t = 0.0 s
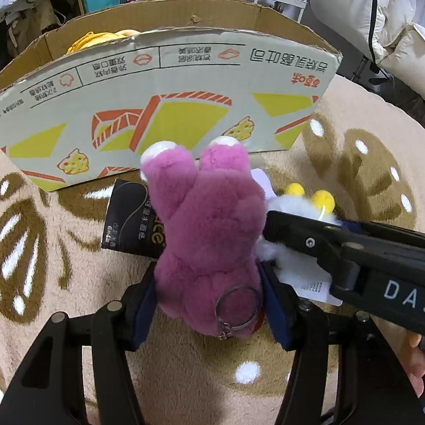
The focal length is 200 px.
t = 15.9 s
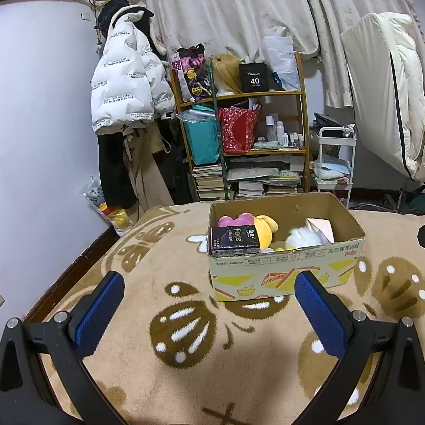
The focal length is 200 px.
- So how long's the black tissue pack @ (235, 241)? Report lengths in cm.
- approximately 6.8 cm
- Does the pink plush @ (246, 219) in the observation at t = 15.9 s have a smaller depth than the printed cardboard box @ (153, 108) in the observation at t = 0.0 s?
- no
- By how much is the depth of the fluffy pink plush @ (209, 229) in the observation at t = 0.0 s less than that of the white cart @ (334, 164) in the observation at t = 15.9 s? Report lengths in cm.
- 80.7 cm
